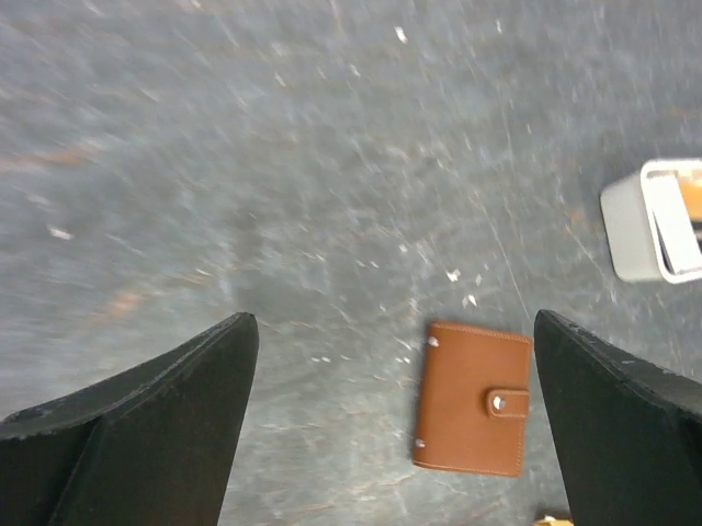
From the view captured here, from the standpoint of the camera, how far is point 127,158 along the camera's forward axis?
32.5 cm

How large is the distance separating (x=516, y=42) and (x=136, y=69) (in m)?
0.311

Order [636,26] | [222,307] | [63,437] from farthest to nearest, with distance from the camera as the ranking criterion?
[636,26], [222,307], [63,437]

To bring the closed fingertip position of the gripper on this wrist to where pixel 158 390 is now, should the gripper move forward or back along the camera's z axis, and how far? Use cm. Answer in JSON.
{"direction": "back", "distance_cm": 5.6}

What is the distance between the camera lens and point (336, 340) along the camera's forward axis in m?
0.340

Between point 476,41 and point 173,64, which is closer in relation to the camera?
point 173,64

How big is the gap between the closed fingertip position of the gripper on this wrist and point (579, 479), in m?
0.066

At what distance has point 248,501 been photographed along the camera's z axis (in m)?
0.313

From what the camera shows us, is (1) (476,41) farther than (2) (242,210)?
Yes

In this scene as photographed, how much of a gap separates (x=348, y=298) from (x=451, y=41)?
0.238 m

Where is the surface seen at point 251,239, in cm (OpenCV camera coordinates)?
(-6.7, -1.6, 33.6)

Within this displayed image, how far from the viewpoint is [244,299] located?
330 millimetres

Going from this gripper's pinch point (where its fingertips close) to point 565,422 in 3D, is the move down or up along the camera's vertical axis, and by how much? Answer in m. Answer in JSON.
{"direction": "down", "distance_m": 0.022}

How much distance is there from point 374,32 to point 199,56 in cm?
13.7

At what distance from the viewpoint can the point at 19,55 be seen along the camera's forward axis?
0.319 m

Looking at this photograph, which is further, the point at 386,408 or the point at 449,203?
the point at 449,203

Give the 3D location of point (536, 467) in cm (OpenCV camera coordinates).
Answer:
(14.9, 16.4, 36.4)

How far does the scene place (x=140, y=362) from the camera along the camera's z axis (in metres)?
0.310

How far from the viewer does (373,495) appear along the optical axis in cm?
33.2

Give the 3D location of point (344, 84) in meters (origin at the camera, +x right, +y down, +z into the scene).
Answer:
(-0.004, -0.138, 0.368)

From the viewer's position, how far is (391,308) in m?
0.353

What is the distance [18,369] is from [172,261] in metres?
0.103

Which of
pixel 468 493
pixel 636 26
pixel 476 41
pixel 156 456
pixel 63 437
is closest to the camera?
pixel 63 437

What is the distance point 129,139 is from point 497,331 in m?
0.288

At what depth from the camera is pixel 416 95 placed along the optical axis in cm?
38.2

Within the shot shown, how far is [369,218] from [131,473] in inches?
11.36

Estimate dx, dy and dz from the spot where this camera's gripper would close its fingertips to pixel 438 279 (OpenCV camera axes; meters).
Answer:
(0.054, -0.006, 0.216)
